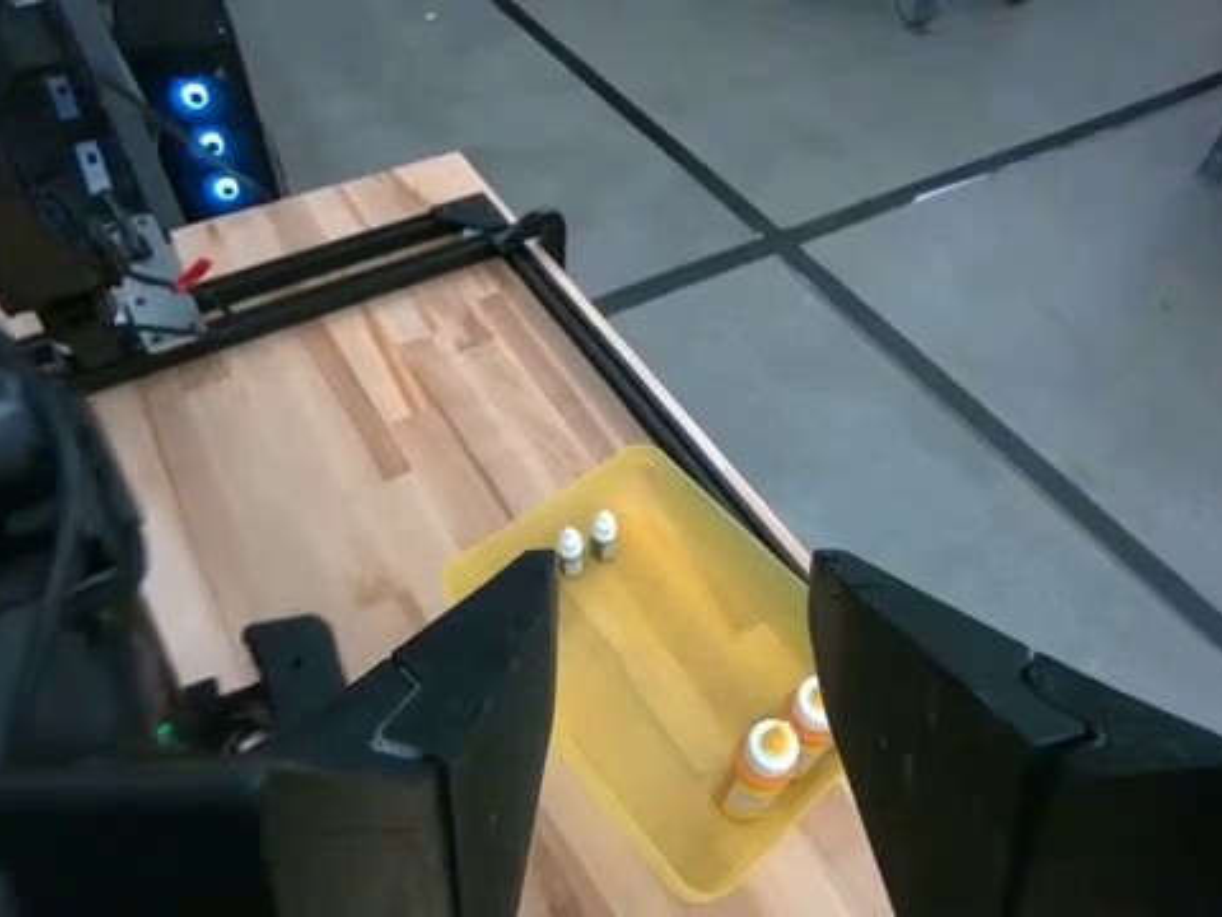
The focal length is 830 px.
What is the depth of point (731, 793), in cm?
48.8
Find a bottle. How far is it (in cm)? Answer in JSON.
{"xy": [770, 750], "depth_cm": 43.9}
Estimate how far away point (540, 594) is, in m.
0.09
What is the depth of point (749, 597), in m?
0.60
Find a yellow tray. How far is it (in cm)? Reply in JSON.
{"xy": [686, 653], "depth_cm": 57.6}
